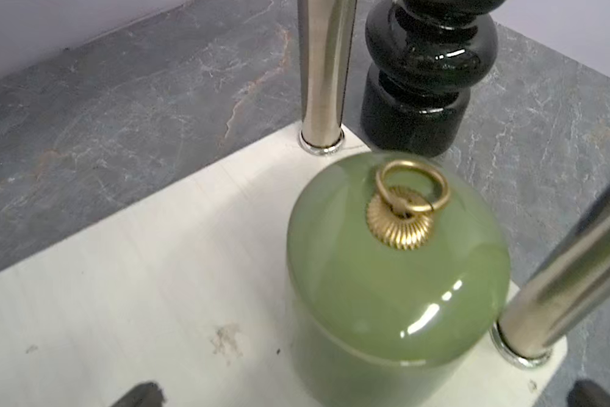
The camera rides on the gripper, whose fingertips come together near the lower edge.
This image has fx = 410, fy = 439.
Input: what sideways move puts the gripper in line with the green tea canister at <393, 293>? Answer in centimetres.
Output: right: 1.0 centimetres
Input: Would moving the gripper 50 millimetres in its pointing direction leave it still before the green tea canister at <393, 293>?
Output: no
